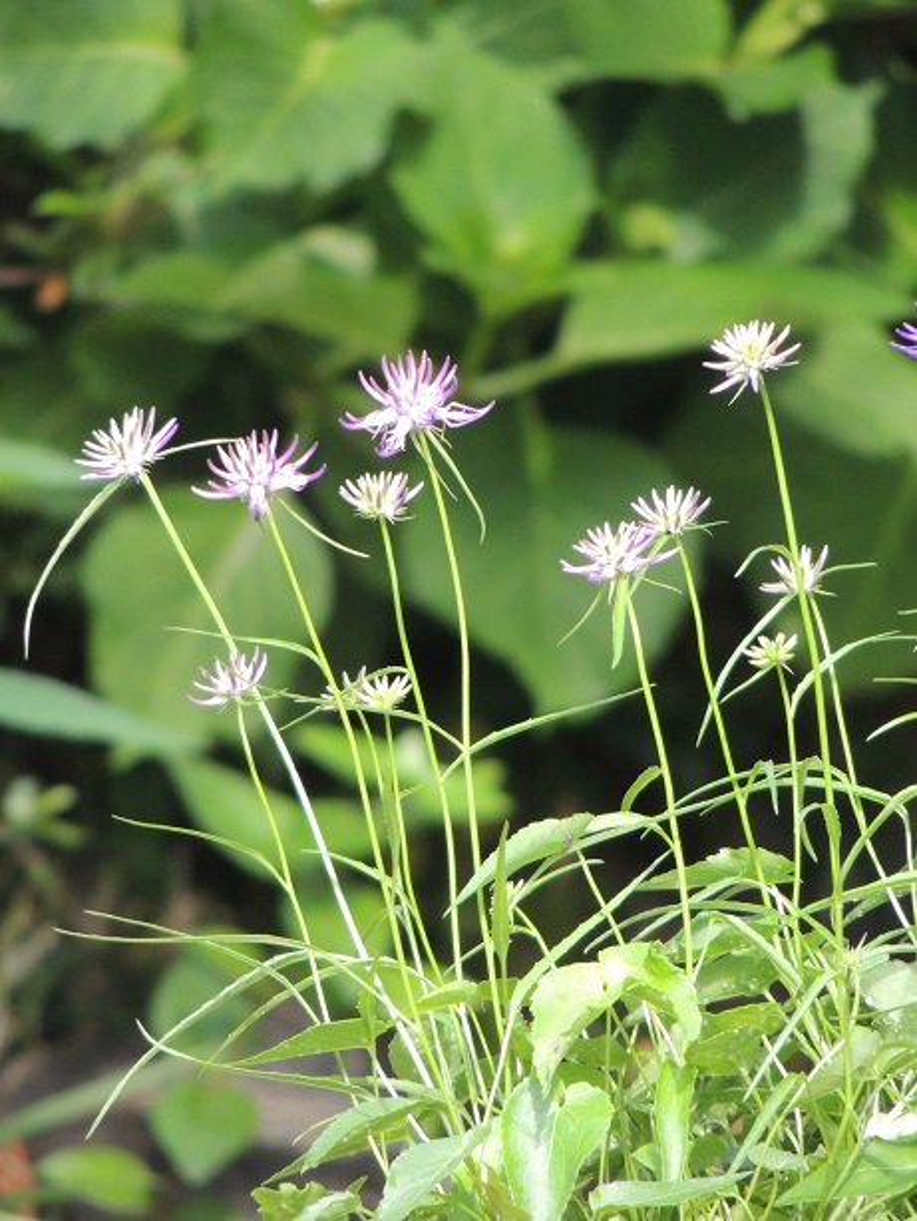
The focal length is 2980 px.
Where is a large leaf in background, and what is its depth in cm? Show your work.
Location: (703, 305)
Endpoints: (563, 321), (898, 289)
Apparent size = sqrt((898 - 563)^2 + (321 - 289)^2) = 337 px
Actual size: about 10.6 cm
Depth = focal length * actual size / apparent size = 2980 * 10.6 / 337 = 93.7 cm
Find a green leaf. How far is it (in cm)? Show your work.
Location: (530, 555)
Endpoints: (510, 408), (569, 702)
Apparent size = sqrt((569 - 510)^2 + (702 - 408)^2) = 300 px
Actual size: about 9.8 cm
Depth = focal length * actual size / apparent size = 2980 * 9.8 / 300 = 97.3 cm
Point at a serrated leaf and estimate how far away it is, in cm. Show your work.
Location: (498, 183)
Endpoints: (466, 48), (518, 307)
Apparent size = sqrt((518 - 466)^2 + (307 - 48)^2) = 264 px
Actual size: about 8.5 cm
Depth = focal length * actual size / apparent size = 2980 * 8.5 / 264 = 95.9 cm
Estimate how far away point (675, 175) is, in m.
1.032
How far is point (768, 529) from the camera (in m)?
1.034
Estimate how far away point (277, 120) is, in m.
0.964
